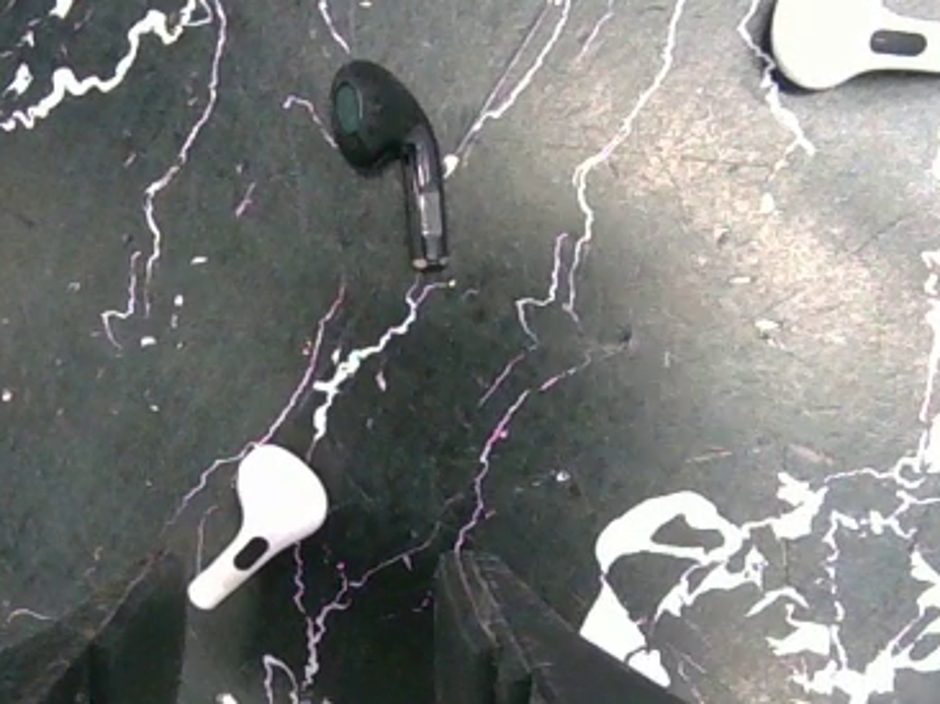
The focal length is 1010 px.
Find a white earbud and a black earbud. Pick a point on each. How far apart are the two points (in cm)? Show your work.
White earbud: pixel (838, 34), depth ≈ 13.3 cm
Black earbud: pixel (381, 127), depth ≈ 14.6 cm
Gap in the image plane ≈ 6.1 cm
Depth gap = 14.6 - 13.3 = 1.3 cm
Straight-line distance = sqrt(gap in the image plane^2 + depth gap^2) = sqrt(6.1^2 + 1.3^2) = 6.2 cm
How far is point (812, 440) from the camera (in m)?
0.15
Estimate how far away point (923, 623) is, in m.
0.16
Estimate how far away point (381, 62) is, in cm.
15.7
